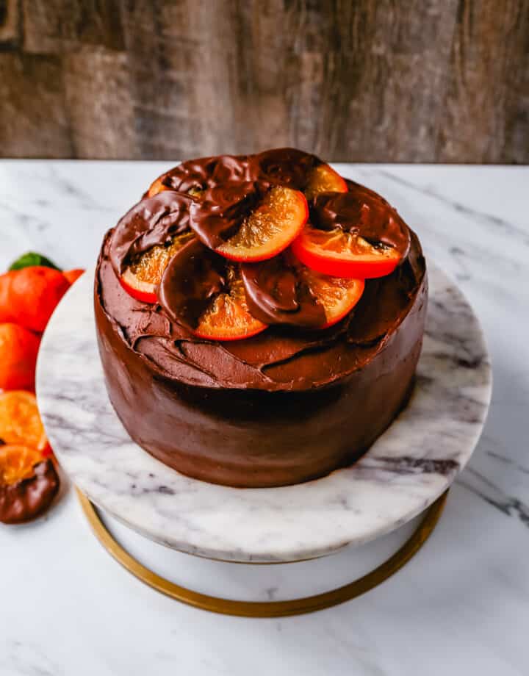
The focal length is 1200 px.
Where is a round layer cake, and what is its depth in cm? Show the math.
Location: (259, 319)
Edges: (177, 469), (336, 175)
Apparent size = √((336 - 177)² + (469 - 175)²) = 334 px
Actual size ≈ 20.1 cm
Distance from the camera = focal length × actual size / apparent size = 1200 × 20.1 / 334 = 72.2 cm
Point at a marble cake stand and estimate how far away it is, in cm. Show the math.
Location: (264, 511)
Edges: (66, 471), (470, 452)
Apparent size = √((470 - 66)² + (471 - 452)²) = 404 px
Actual size ≈ 25.5 cm
Distance from the camera = focal length × actual size / apparent size = 1200 × 25.5 / 404 = 75.7 cm
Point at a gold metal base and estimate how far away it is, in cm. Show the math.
Location: (267, 606)
Edges: (132, 574), (420, 547)
Apparent size = √((420 - 132)² + (574 - 547)²) = 289 px
Actual size ≈ 18.9 cm
Distance from the camera = focal length × actual size / apparent size = 1200 × 18.9 / 289 = 78.5 cm
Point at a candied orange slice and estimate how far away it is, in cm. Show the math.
Location: (344, 254)
Edges: (292, 243), (397, 264)
Apparent size = √((397 - 292)² + (264 - 243)²) = 107 px
Actual size ≈ 6.4 cm
Distance from the camera = focal length × actual size / apparent size = 1200 × 6.4 / 107 = 71.8 cm
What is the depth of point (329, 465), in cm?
74.4
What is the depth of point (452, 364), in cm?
81.3
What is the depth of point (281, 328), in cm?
70.1
